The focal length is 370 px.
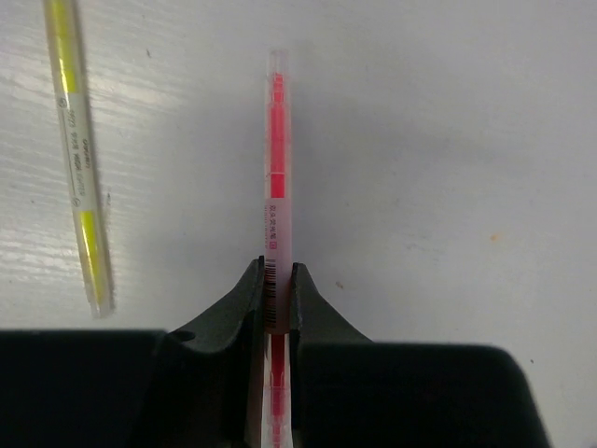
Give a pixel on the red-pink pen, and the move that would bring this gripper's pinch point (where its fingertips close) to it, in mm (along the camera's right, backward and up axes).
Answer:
(277, 178), offset (-1, 19, 35)

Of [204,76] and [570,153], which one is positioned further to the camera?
[570,153]

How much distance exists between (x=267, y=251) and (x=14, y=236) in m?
0.115

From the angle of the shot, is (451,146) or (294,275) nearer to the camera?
(294,275)

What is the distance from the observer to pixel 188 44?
158mm

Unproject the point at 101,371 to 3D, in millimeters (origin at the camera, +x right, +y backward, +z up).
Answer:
(-18, -33, -13)

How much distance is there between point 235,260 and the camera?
0.188 metres

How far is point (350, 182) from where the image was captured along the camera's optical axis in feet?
0.639

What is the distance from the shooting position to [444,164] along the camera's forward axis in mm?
208

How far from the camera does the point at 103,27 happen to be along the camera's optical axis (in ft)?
0.485

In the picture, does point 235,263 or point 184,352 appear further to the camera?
point 235,263

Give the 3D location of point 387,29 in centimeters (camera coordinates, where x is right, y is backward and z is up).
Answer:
(4.5, -18.1, 9.8)

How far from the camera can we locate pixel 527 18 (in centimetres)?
20.1

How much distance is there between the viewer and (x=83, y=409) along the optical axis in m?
0.031

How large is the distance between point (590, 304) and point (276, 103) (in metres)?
0.291

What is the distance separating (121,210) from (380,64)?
0.474ft

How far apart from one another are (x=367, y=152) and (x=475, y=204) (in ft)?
0.265

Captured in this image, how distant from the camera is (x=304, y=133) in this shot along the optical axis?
18.2cm
